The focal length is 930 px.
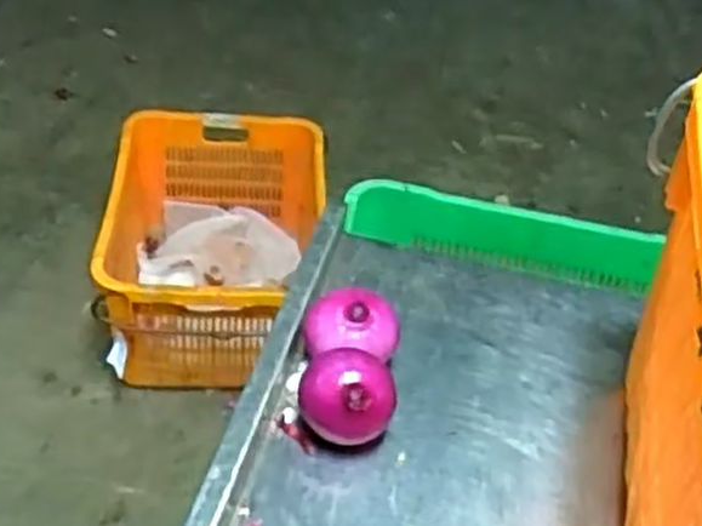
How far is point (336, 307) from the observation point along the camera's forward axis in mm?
760

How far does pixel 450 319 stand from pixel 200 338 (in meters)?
0.725

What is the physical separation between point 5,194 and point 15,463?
0.579 metres

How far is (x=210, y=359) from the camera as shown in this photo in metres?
1.512

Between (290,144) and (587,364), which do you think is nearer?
(587,364)

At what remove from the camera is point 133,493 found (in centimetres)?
140.6

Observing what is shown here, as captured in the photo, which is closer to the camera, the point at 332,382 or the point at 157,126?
the point at 332,382

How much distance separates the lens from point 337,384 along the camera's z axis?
2.241ft

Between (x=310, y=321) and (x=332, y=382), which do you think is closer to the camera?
(x=332, y=382)

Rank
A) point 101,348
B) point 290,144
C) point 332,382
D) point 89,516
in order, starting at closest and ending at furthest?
1. point 332,382
2. point 89,516
3. point 101,348
4. point 290,144

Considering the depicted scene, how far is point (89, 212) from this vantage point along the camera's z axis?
1729 millimetres

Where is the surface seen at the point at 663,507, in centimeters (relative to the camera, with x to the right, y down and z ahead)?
(18.0, 14.1, 52.9)

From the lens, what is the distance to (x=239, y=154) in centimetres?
168.1

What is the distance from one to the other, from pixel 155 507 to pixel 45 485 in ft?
0.581

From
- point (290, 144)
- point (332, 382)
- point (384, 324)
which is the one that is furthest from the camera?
point (290, 144)

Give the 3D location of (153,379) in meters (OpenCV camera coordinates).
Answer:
(-0.323, 0.191, 1.521)

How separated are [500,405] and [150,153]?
1.041 metres

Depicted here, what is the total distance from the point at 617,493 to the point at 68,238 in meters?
1.272

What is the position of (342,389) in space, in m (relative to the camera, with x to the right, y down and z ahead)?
(-0.006, 0.093, 0.680)

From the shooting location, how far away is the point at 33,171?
5.868 feet

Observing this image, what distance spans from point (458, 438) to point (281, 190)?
3.404 feet

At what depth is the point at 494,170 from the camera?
2.071 m

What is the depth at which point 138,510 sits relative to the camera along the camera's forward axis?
1382 millimetres
